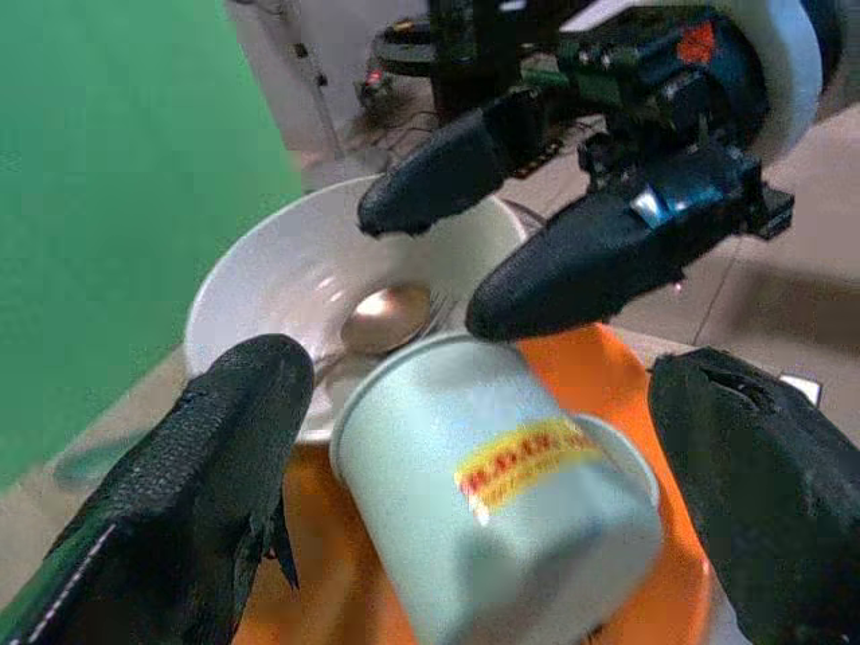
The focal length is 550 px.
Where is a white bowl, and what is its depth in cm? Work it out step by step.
Pixel: (297, 274)
Endpoints: (194, 302), (521, 224)
Span in pixels = √((521 - 194)² + (302 - 224)²) = 336 px
Real span ≈ 16.4 cm
Depth = focal length · real span / span in pixels = 550 · 16.4 / 336 = 26.8 cm
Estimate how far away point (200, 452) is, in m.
0.063
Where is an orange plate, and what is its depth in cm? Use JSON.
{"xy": [347, 605], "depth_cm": 21.0}
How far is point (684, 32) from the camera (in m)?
0.127
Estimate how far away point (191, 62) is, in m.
0.320
